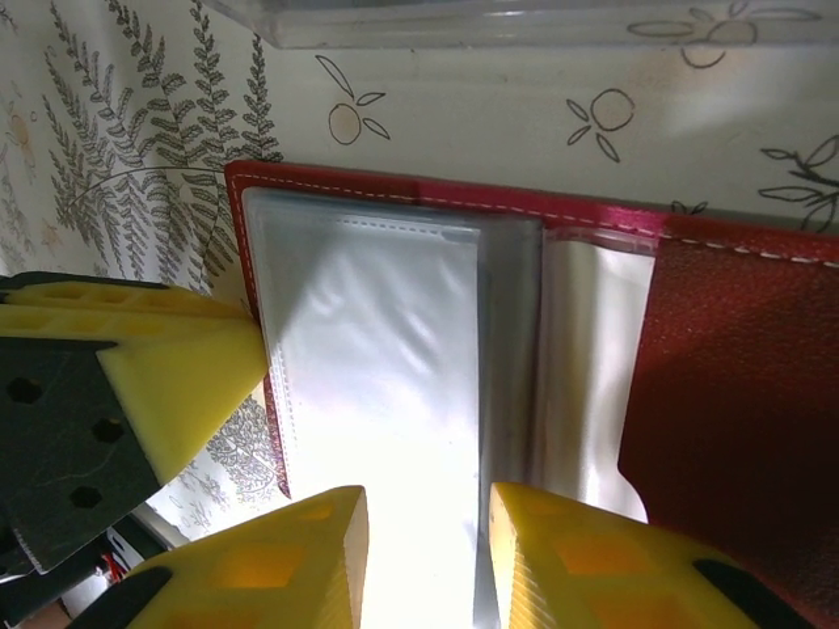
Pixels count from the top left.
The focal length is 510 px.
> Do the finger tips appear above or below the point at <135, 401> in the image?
below
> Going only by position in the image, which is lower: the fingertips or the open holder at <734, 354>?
the fingertips
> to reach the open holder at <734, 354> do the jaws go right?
yep
